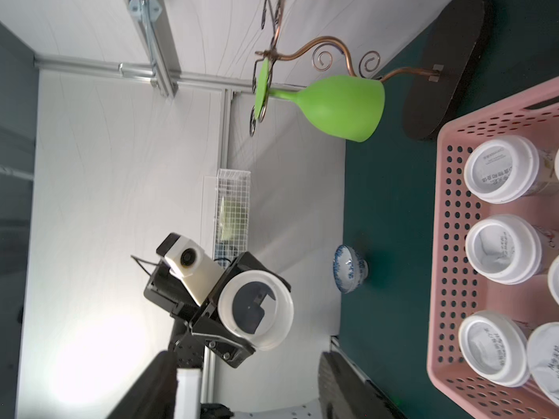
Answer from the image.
viewer distance to the yogurt cup at (509, 170) (centimeters)	28
sideways offset of the yogurt cup at (509, 170) from fingertips (centimeters; count right as positive)	28
